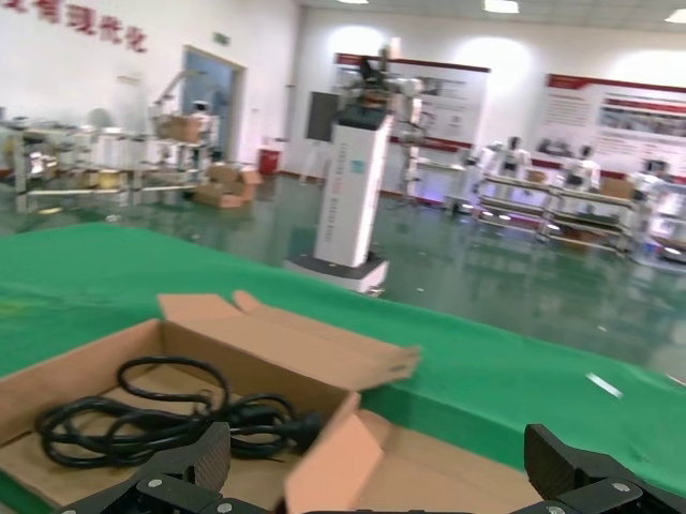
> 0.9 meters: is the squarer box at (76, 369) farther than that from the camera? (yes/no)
no
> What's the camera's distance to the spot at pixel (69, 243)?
0.79 meters
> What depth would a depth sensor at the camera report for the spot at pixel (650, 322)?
3.30 meters
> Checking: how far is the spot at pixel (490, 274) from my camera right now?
3.83 meters
